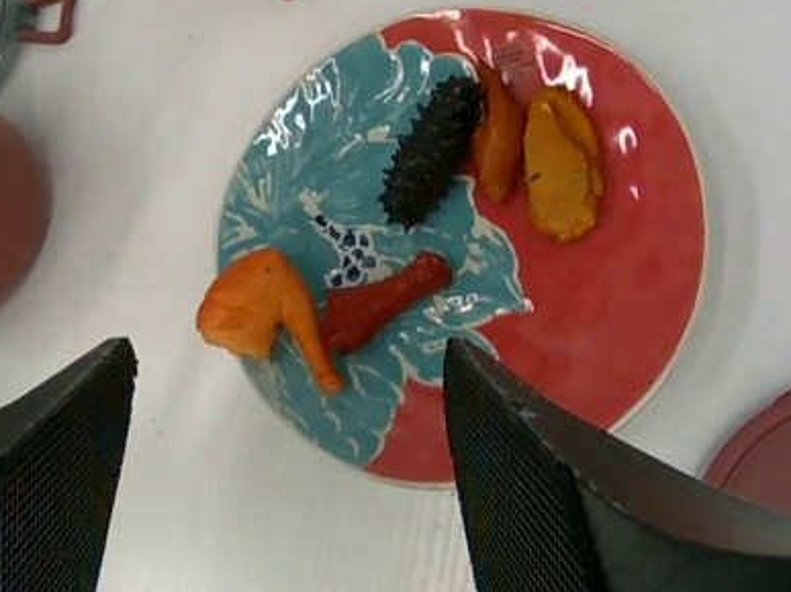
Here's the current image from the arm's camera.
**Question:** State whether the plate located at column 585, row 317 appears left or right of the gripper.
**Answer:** right

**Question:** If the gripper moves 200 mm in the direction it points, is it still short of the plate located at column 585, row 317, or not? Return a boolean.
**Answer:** False

